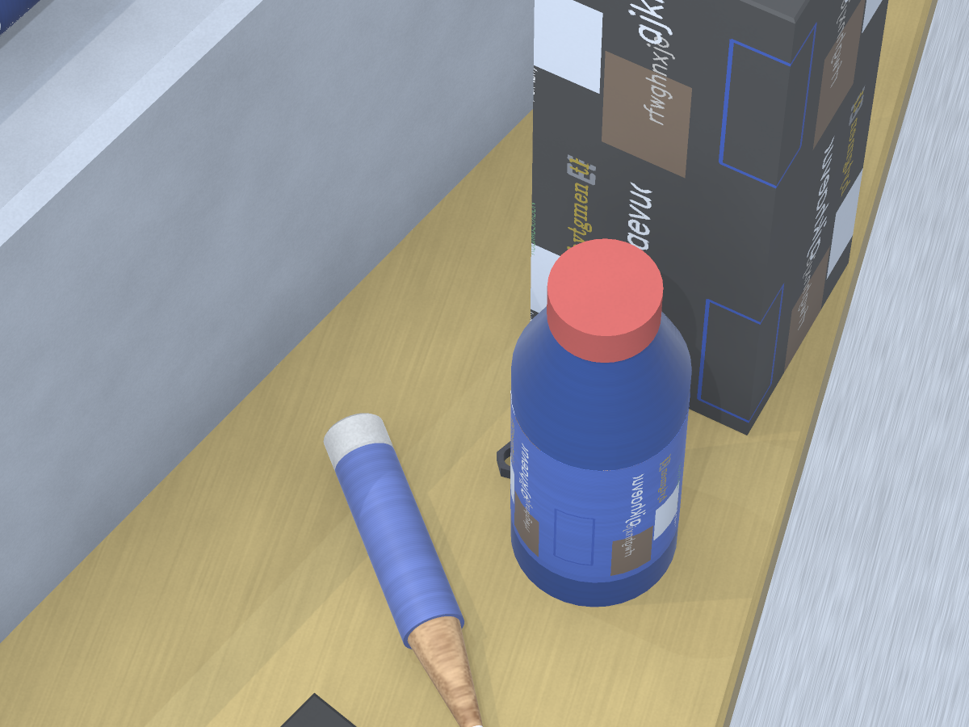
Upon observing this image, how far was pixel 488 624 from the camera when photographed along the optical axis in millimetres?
1013

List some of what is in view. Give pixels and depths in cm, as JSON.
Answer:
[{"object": "marker", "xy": [404, 557], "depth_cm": 100.4}]

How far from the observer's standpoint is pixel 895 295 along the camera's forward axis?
194.9 centimetres

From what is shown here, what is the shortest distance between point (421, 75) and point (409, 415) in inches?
4.01

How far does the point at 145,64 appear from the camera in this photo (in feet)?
3.66

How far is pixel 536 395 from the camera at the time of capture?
0.94 meters

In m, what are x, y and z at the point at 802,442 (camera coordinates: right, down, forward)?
(0.094, 0.023, 1.046)

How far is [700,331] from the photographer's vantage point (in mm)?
1012

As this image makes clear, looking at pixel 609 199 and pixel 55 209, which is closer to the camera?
pixel 55 209

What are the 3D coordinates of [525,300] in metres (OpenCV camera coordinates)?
(0.012, -0.019, 1.071)

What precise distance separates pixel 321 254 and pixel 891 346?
36.69 inches

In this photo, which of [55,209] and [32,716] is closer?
[55,209]

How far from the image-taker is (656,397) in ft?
3.07

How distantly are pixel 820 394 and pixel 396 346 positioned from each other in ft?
0.42

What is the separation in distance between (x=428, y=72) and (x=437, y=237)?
0.07m

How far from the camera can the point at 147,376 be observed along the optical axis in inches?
38.97

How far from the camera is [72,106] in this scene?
1106mm

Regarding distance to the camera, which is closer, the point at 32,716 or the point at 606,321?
the point at 606,321
